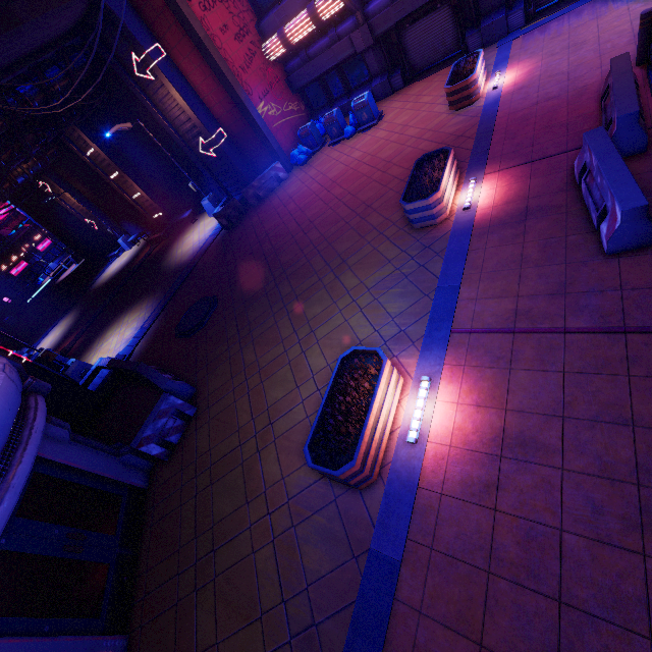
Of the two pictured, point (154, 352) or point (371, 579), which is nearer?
point (371, 579)

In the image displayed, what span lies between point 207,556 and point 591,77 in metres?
14.4

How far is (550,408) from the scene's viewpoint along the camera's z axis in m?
4.61

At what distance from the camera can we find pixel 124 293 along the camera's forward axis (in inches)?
800

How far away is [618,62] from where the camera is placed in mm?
6938

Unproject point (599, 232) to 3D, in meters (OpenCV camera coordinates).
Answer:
(4.88, -1.66, 5.82)

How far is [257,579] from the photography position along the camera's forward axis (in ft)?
17.6

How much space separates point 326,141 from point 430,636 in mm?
18970

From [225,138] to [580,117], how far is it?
15198 millimetres

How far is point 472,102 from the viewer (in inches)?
434

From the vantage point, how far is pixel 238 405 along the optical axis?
8203mm

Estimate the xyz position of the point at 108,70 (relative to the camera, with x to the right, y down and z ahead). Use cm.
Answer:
(-1080, -1267, 1619)

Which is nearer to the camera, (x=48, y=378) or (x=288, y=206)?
(x=48, y=378)

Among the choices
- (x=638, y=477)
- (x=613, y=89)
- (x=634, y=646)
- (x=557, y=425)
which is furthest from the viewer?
(x=613, y=89)

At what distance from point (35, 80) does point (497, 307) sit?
20070 mm

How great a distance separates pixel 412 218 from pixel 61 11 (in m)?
14.8

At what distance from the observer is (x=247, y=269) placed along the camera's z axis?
506 inches

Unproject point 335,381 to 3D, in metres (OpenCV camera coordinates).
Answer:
(0.18, 1.02, 6.00)

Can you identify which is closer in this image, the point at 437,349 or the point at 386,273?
the point at 437,349

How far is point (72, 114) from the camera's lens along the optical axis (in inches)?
625

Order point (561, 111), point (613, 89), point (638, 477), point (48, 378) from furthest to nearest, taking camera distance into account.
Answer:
point (48, 378)
point (561, 111)
point (613, 89)
point (638, 477)

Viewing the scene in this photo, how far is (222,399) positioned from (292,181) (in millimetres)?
11843

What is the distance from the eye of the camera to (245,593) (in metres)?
5.33
